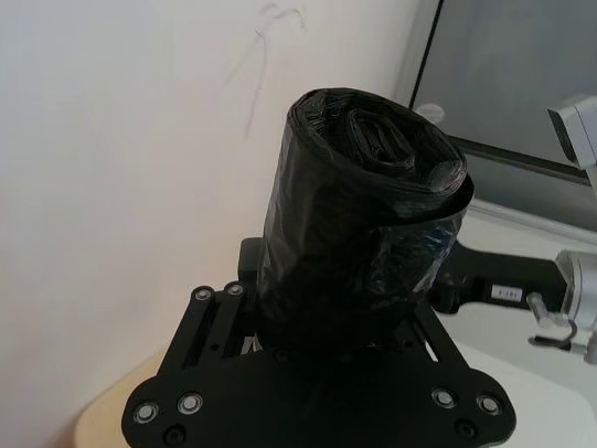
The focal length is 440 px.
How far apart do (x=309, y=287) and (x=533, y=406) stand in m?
0.723

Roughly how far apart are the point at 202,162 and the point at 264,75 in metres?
0.135

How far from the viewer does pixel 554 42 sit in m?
1.108

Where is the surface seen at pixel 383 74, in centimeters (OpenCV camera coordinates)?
(20.9, -36.8, 106.2)

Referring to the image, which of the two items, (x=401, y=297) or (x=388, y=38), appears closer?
(x=401, y=297)

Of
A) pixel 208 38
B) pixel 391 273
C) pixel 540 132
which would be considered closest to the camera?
pixel 391 273

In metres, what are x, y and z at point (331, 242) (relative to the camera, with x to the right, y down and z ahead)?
(0.008, 0.004, 0.105)

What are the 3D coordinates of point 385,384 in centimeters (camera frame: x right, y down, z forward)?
(2.3, 4.2, 11.4)

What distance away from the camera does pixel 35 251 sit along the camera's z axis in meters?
0.282

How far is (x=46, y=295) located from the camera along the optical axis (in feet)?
0.994

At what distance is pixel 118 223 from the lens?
0.357 m

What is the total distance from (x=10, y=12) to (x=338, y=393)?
24.0cm

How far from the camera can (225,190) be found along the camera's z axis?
0.517 meters

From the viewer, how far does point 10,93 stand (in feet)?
0.747

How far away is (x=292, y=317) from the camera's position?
12.6 cm

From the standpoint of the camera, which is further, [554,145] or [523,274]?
[554,145]

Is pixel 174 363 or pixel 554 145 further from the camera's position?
pixel 554 145

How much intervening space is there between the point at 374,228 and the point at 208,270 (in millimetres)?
468

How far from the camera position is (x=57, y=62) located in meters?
0.249

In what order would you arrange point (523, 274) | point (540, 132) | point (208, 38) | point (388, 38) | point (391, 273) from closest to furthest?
point (391, 273) < point (523, 274) < point (208, 38) < point (388, 38) < point (540, 132)

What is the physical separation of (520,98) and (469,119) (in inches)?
5.30

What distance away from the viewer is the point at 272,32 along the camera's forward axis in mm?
480

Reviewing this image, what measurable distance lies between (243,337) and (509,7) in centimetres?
128.7
